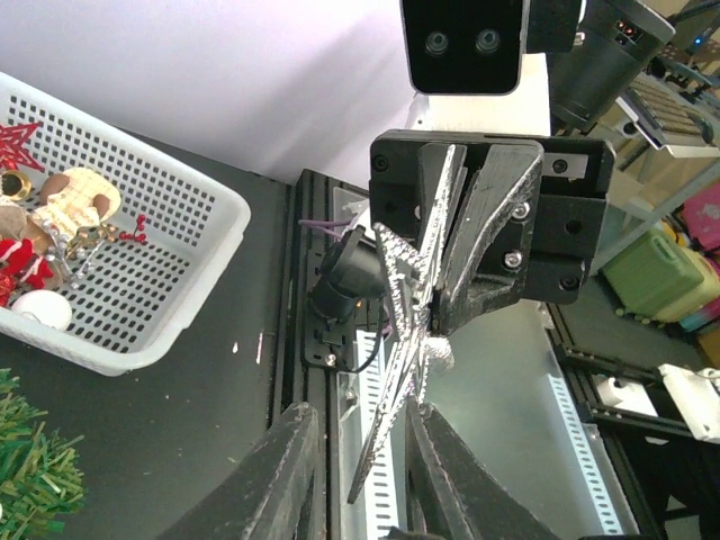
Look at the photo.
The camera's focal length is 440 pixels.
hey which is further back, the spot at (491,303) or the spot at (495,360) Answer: The spot at (495,360)
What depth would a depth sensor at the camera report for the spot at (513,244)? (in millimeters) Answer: 174 mm
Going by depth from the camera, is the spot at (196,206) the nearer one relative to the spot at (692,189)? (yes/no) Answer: Yes
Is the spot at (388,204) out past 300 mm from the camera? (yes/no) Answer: No
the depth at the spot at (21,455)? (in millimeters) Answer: 215 mm
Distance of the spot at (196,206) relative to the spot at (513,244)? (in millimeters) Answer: 462 mm
